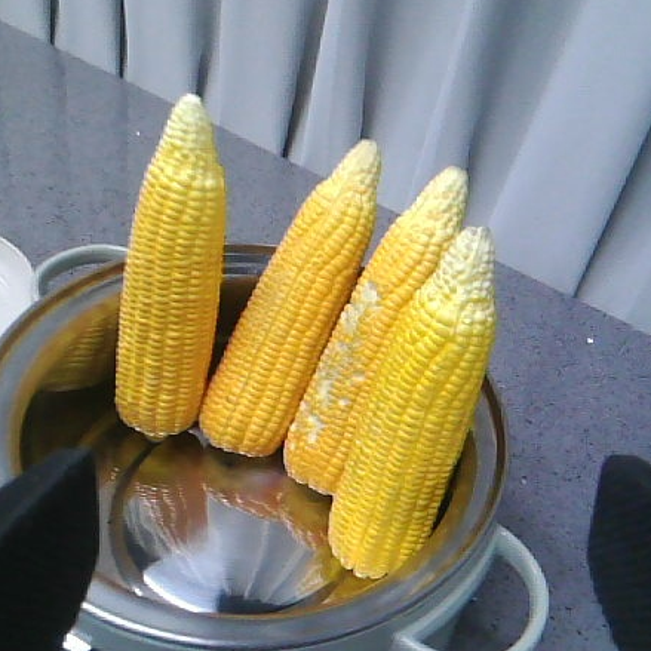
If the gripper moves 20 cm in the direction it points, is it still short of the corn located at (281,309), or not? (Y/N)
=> Y
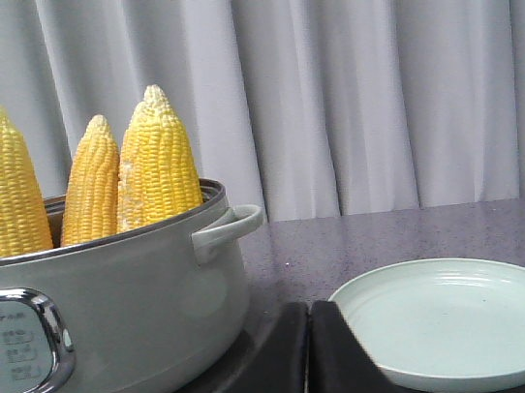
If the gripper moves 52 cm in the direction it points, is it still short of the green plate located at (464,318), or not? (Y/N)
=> N
